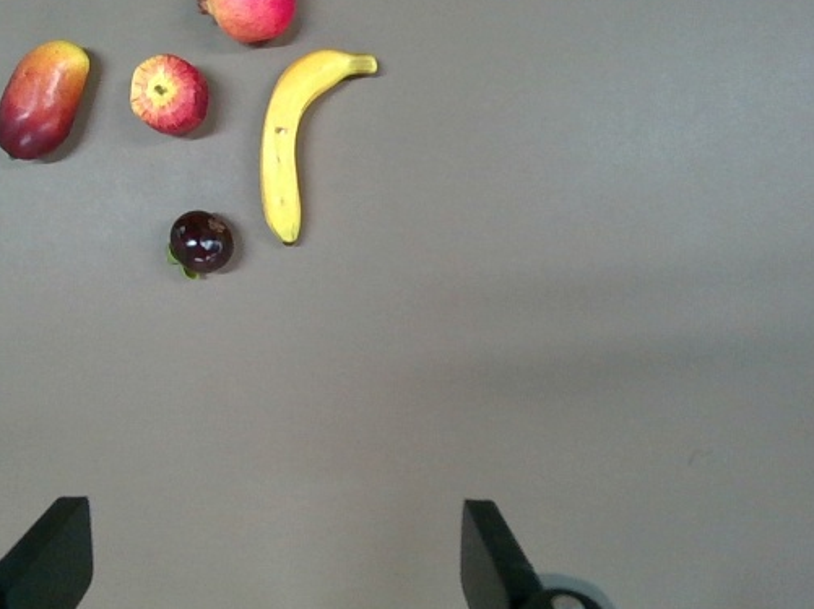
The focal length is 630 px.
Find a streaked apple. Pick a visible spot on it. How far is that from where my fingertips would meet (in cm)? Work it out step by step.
Where the fingertips would meet: pixel (275, 532), depth ≈ 16.4 cm
Streaked apple: pixel (168, 85), depth ≈ 56.0 cm
Forward = object depth − fingertip depth = 56.0 − 16.4 = 39.6 cm
Right of the fingertips ≈ -12.1 cm
Down from the fingertips ≈ -24.9 cm
Total distance = √(forward² + right² + down²) = √(39.6² + (-12.1)² + (-24.9)²) = 48.3 cm
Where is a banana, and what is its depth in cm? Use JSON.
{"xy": [319, 69], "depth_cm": 58.1}
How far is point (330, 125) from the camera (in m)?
0.62
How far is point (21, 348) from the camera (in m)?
0.66
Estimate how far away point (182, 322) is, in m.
0.65
